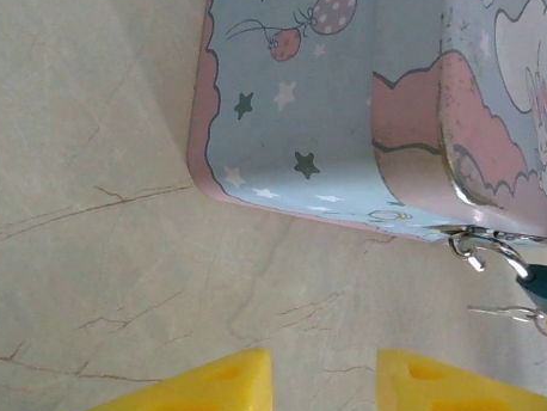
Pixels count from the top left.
- How far away along the pointing direction is the cartoon-printed box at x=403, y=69 from the gripper fingertips (meters)? A rough figure will do.
- Roughly 0.02 metres
- In the picture from the camera on the wrist, what's the up/down difference between the cartoon-printed box and the gripper's direction line (meters)? A rough figure will do.
- 0.06 metres up
- can u tell if the cartoon-printed box is left or right of gripper
- Right
